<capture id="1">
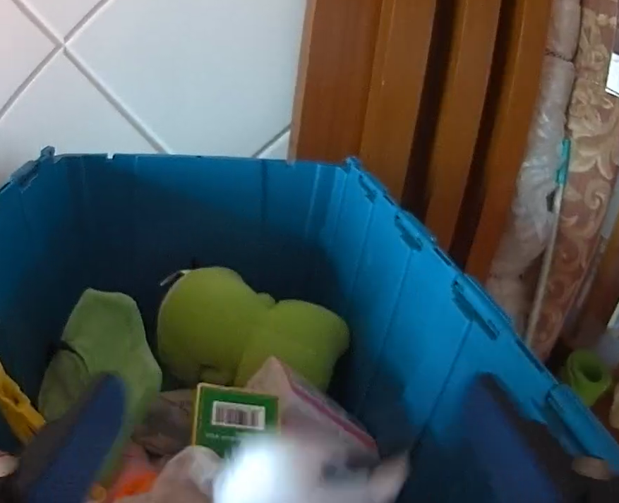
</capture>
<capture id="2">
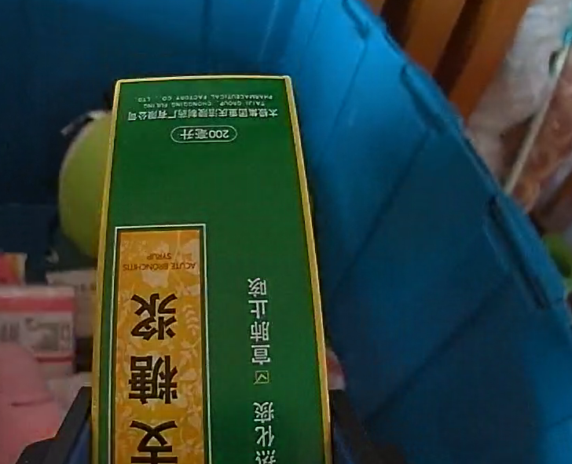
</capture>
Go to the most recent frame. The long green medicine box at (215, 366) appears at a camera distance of 10.3 cm.
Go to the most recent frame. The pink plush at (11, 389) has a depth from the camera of 23.8 cm.
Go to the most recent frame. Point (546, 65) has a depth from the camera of 73.4 cm.
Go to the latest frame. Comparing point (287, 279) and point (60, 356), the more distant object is point (60, 356).
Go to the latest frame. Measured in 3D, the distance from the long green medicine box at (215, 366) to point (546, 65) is 85.9 cm.
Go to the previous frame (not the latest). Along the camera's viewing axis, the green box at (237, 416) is 23.3 cm out.
